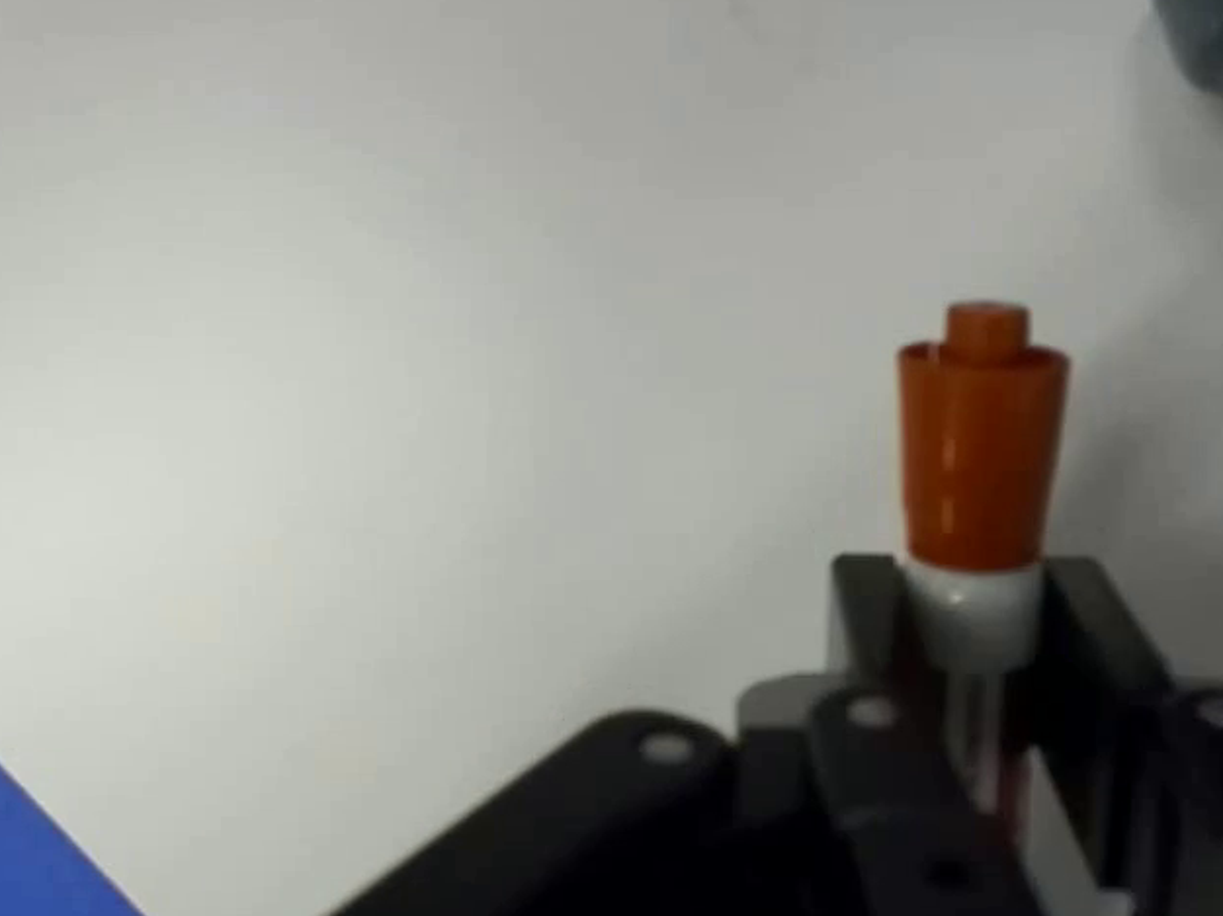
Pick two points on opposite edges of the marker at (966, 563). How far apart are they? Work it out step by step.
True size ≈ 1.5 cm
Opposite edges: (907, 557), (1043, 572)
Size in the image = √((1043 − 907)² + (572 − 557)²) = 137 px
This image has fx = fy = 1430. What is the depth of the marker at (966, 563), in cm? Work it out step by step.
Distance from the camera = focal length × true size / size in the image = 1430 × 1.5 / 137 = 15.7 cm
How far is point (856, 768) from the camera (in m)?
0.12
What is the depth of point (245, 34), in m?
0.22
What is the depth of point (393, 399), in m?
0.22
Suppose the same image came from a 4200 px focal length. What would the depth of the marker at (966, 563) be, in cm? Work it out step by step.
Distance from the camera = focal length × true size / size in the image = 4200 × 1.5 / 137 = 46.0 cm
